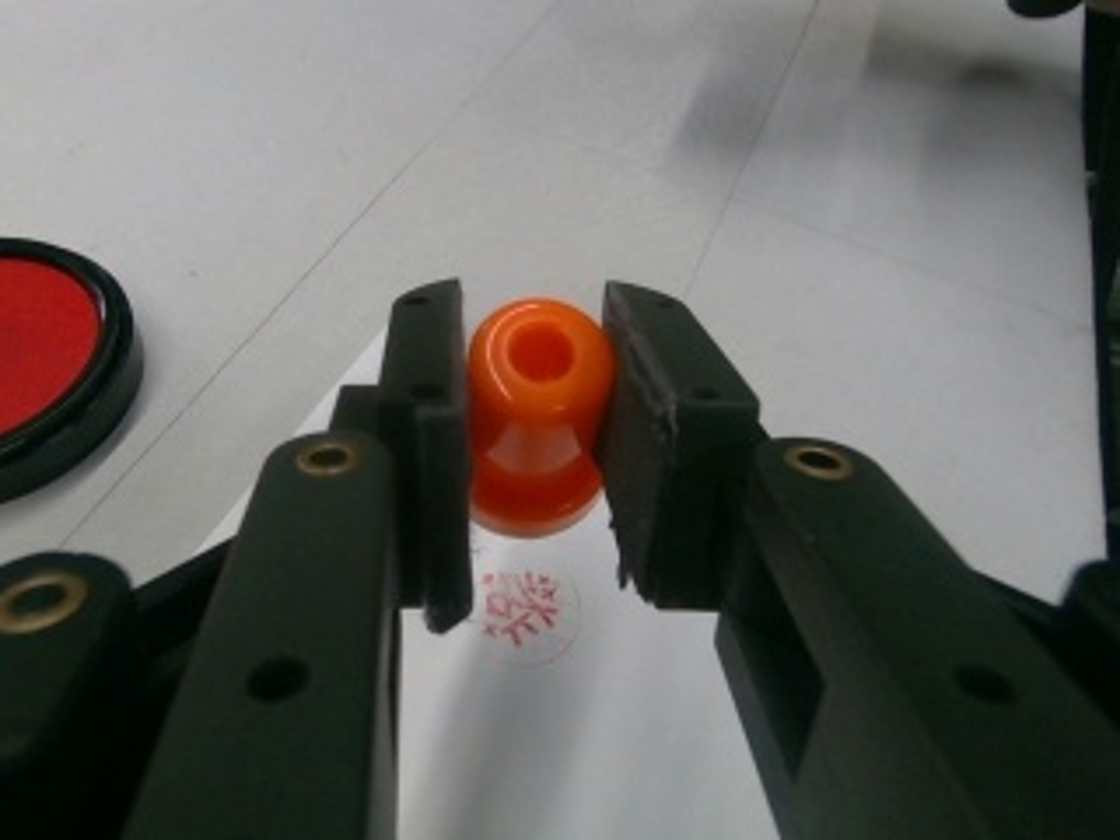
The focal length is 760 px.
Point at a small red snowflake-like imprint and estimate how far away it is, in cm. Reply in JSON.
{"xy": [523, 610], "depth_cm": 15.0}
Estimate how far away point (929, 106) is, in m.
0.277
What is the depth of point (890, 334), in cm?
20.5
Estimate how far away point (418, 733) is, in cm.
13.5
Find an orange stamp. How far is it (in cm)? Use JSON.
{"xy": [537, 421], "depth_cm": 9.7}
